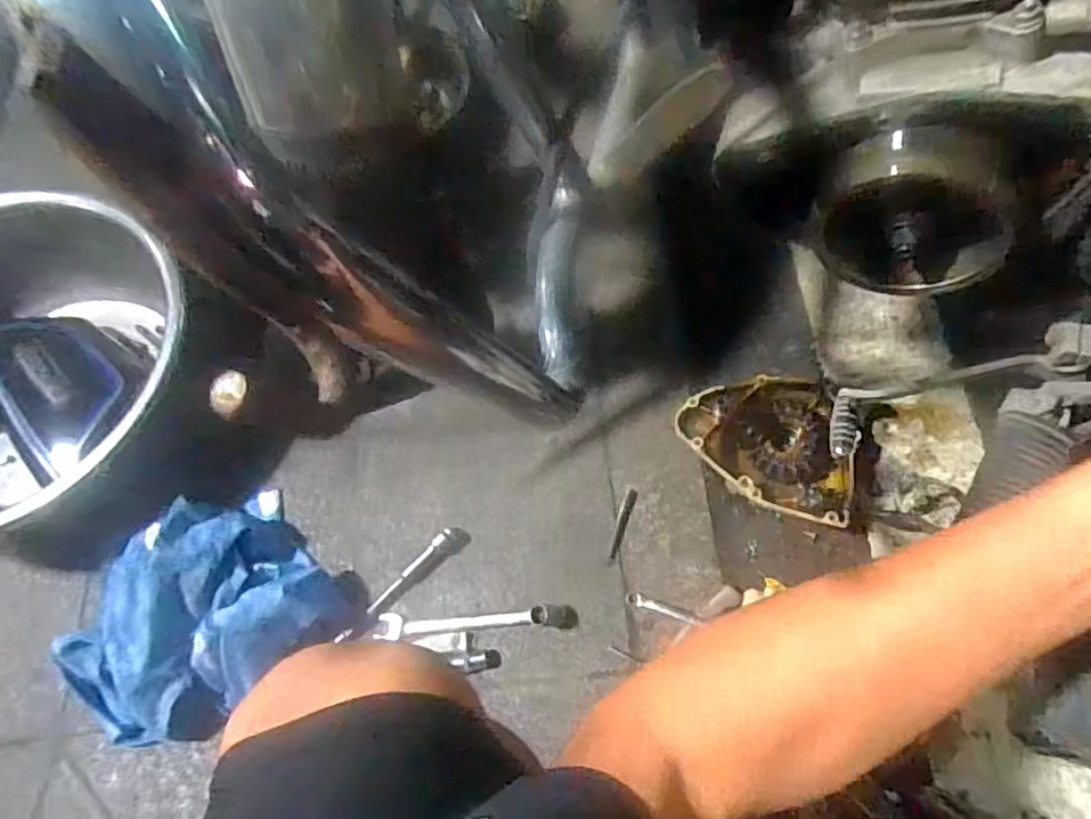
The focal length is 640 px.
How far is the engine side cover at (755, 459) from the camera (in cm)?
73.0
